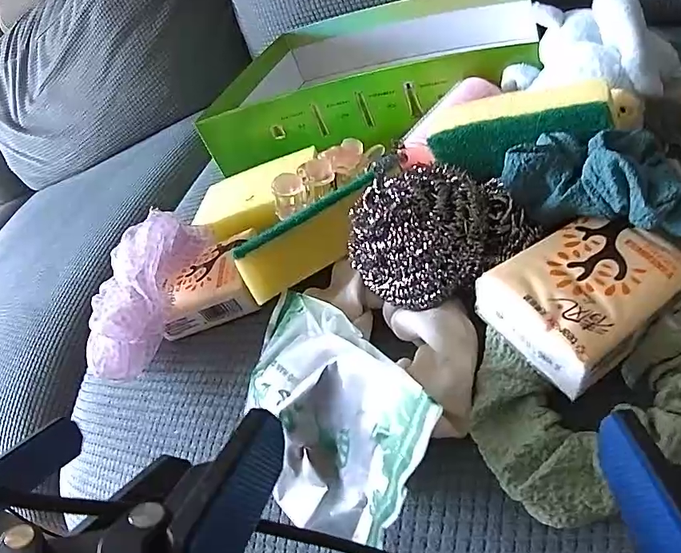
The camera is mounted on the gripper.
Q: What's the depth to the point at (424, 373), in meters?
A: Around 0.179 meters
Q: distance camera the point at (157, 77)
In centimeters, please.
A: Around 60.3 centimeters
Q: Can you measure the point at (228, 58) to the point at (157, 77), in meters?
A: Around 0.103 meters
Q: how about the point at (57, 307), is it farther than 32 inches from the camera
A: No
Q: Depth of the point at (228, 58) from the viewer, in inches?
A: Around 23.9 inches
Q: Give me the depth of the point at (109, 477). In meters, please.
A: Around 0.262 meters
